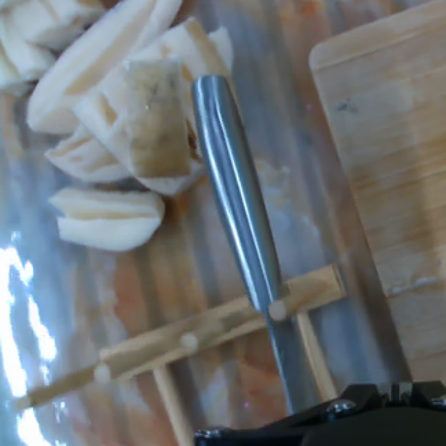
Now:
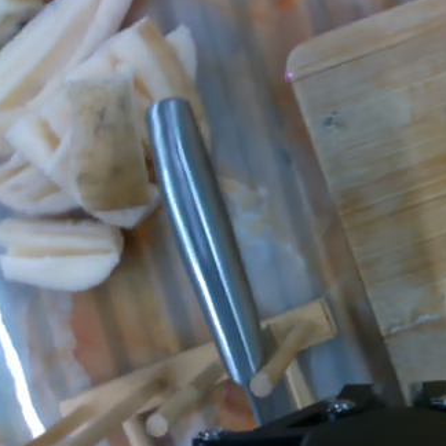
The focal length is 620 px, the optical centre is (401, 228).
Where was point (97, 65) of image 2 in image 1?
[151, 52]
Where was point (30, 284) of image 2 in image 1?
[82, 244]
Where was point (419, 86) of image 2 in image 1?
[421, 77]
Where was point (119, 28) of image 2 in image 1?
[169, 26]
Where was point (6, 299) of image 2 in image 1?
[58, 260]
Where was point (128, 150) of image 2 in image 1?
[175, 122]
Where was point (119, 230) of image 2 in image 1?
[161, 199]
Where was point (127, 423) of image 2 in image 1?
[157, 371]
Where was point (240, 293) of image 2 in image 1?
[261, 235]
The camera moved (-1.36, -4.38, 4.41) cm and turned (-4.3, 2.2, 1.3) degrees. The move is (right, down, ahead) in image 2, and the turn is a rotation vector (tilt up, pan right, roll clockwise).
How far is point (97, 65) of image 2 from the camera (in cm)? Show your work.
Match in image 1: (151, 52)
Lens distortion: small
With the camera's turn undone = (151, 52) rotated by (4.3, -2.2, -1.3) degrees = (112, 3)
Shift in y = 3 − 65 = -62 px
Pixels from centre = 3 − 228 = -225 px
Depth = (focal length × move down − pixels from centre × move ahead) ÷ shift = (620 × (-4.38) − (-225) × 4.41) ÷ (-62) = (-2715.6 − (-992.25)) ÷ (-62) = -1723.35 ÷ (-62) = 27.8 cm
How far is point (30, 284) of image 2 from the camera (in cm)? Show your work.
Match in image 1: (82, 244)
Lens distortion: small
With the camera's turn undone = (82, 244) rotated by (4.3, -2.2, -1.3) degrees = (51, 205)
Shift in y = 205 − 284 = -79 px
Pixels from centre = 205 − 228 = -23 px
Depth = (focal length × move down − pixels from centre × move ahead) ÷ shift = (620 × (-4.38) − (-23) × 4.41) ÷ (-79) = (-2715.6 − (-101.43)) ÷ (-79) = -2614.17 ÷ (-79) = 33.1 cm
